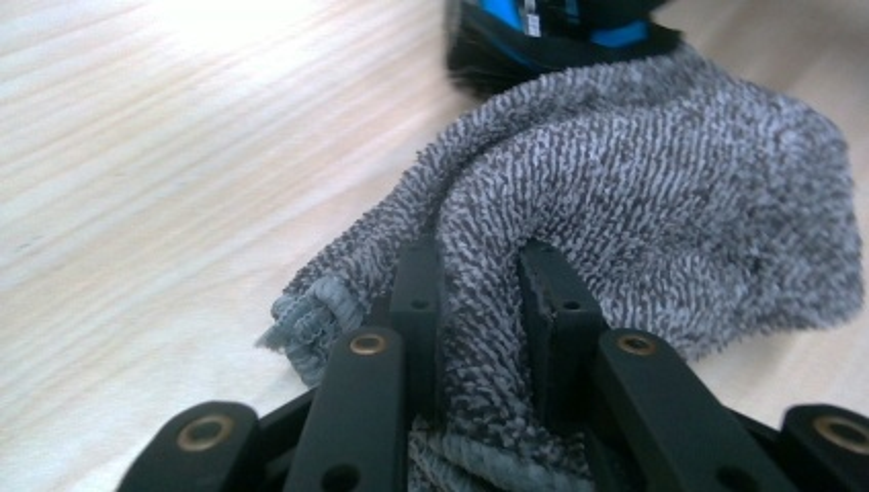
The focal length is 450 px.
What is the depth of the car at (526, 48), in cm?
12.9
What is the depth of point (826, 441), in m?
0.053
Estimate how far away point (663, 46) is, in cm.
11.6
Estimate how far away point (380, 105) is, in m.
0.149
